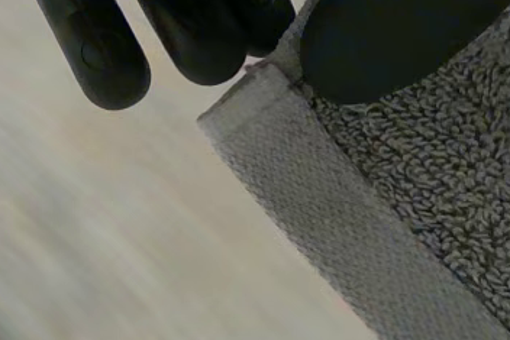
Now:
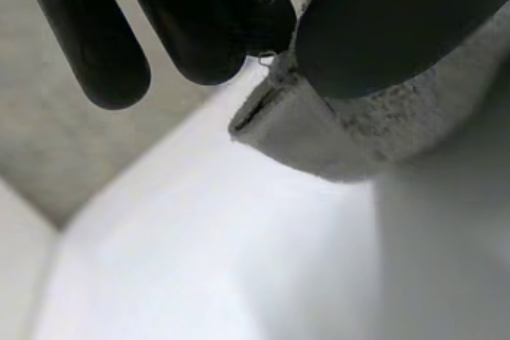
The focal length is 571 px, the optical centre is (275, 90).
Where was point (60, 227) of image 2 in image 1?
out of view
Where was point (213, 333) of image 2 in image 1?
out of view
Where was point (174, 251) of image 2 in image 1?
out of view
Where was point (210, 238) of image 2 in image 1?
out of view
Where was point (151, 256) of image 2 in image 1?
out of view
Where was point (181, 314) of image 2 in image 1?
out of view
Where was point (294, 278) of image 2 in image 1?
out of view
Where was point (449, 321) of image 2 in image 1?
out of view
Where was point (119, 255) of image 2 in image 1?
out of view
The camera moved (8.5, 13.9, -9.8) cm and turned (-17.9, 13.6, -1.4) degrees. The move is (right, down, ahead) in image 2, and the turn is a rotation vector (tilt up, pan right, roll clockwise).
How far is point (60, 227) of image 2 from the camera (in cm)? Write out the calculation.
In image 1: out of view, so can't triangulate
Depth ≈ 64.7 cm
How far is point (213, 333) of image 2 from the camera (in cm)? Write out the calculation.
In image 1: out of view, so can't triangulate
Depth ≈ 29.0 cm
